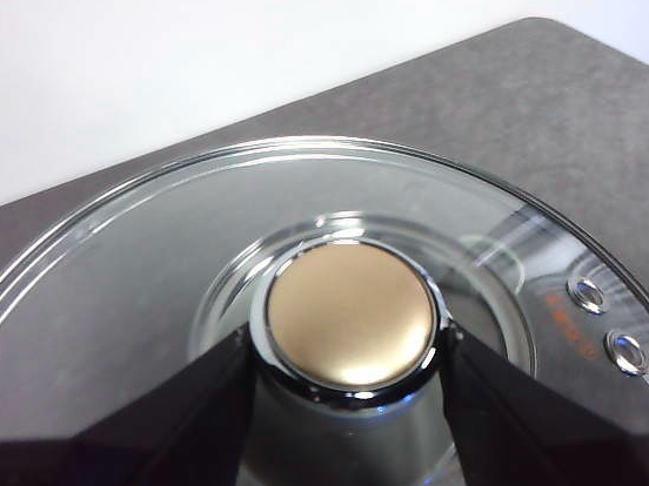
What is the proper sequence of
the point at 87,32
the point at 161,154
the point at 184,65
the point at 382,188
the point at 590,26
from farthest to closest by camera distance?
the point at 590,26 > the point at 161,154 > the point at 184,65 > the point at 87,32 > the point at 382,188

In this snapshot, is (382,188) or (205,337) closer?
(205,337)

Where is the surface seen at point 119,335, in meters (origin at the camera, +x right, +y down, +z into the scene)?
(-0.074, 0.033, 0.199)

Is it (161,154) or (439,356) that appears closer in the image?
(439,356)

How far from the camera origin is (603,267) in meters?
0.19

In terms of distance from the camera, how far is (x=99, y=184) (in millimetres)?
698

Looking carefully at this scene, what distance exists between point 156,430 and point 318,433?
0.04 m

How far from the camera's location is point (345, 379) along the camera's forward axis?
0.10 meters

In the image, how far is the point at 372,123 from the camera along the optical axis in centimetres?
77.4

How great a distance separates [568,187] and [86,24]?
60.2 centimetres

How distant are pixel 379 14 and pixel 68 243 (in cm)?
71.3

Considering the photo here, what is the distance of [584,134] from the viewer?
750 millimetres

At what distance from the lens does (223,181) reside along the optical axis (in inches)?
8.63

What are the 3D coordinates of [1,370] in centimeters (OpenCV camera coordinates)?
(-12.2, 4.8, 20.9)

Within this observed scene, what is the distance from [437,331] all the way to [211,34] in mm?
650

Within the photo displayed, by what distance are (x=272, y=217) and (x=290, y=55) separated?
60.4 centimetres

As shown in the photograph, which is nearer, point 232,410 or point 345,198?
point 232,410

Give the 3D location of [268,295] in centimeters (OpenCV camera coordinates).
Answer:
(-1.2, 1.1, 11.6)

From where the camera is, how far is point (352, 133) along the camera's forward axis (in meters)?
0.76

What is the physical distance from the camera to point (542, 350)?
0.17 meters

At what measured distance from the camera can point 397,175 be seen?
0.22m

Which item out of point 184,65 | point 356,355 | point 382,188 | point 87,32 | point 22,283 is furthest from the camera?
point 184,65

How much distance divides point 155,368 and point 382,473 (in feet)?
0.34
